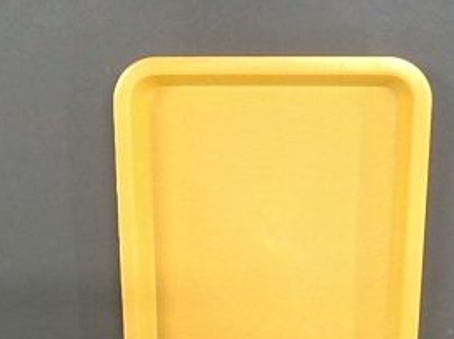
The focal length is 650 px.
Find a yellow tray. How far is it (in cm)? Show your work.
Position in the image: (275, 173)
Edge pixels: (120, 240), (423, 243)
Size in pixels = √((423 - 120)² + (243 - 240)²) = 303 px
True size ≈ 26.6 cm
Depth = focal length × true size / size in pixels = 650 × 26.6 / 303 = 57.1 cm
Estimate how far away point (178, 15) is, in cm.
55.5
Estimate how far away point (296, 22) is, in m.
0.549
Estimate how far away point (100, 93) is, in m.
0.575
